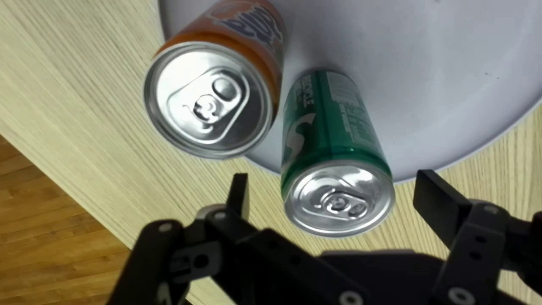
(1) The round grey plate at (432, 80) further away than the orange Fanta can at (254, 30)? Write 1 for yes and 0 for no.
Solution: 1
(2) What depth would a depth sensor at the camera report for the green can at (332, 123) (m)? Reply in plain English.
Solution: The depth of the green can at (332, 123) is 0.159 m.
(3) Determine whether the surface at (23, 184) or the surface at (396, 41) is closer to the camera. Reply in plain English.
Solution: Of the surface at (23, 184) and the surface at (396, 41), the camera is closer to the surface at (396, 41).
(4) Distance between the green can at (332, 123) and the surface at (427, 89) please
In m, please. Reply in plain English.
Solution: A string stretched from the green can at (332, 123) to the surface at (427, 89) would measure 0.109 m.
(5) What's the depth to the surface at (427, 89) (m)? Reply in plain English.
Solution: The range from the camera to the surface at (427, 89) is 0.225 m.
(6) Please compute the straight-line distance between the orange Fanta can at (254, 30) and the round grey plate at (432, 80). In m, please. Reply in plain English.
Solution: The straight-line distance between the orange Fanta can at (254, 30) and the round grey plate at (432, 80) is 0.148 m.
(7) How far does the surface at (499, 79) lie from the point of view of this shot (m)? Reply in plain English.
Solution: In camera coordinates, the surface at (499, 79) has a depth of 0.217 m.
